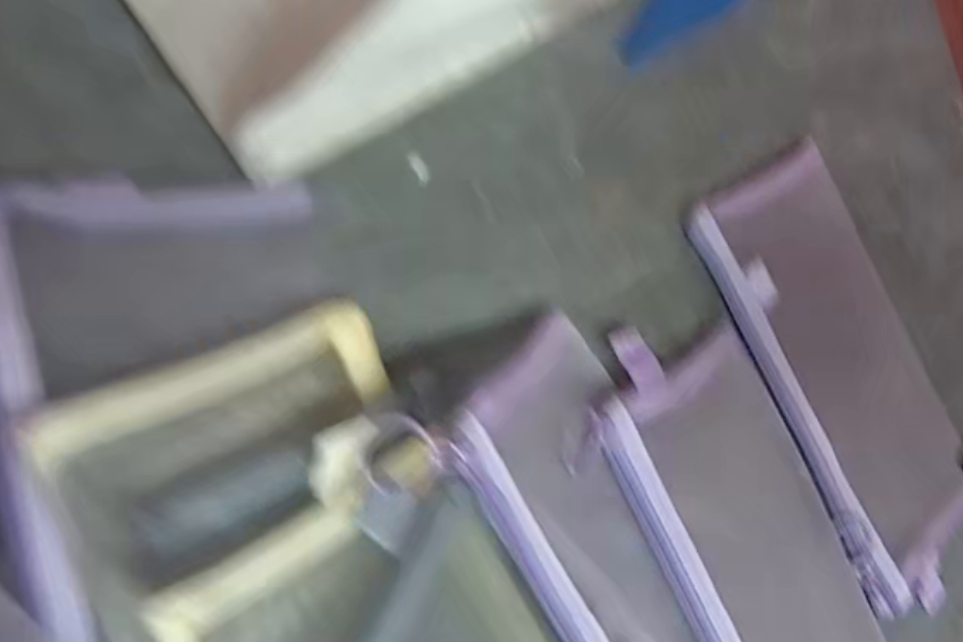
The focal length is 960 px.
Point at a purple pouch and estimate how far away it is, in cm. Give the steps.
Position in the image: (775, 228)
Endpoints: (747, 180), (938, 564)
Size in the image = √((938 - 747)² + (564 - 180)²) = 429 px
Physical size ≈ 22.0 cm
Distance from the camera = focal length · physical size / size in the image = 960 · 22.0 / 429 = 49.2 cm
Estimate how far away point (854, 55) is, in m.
0.613
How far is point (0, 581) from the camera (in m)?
0.264
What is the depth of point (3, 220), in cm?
28.9
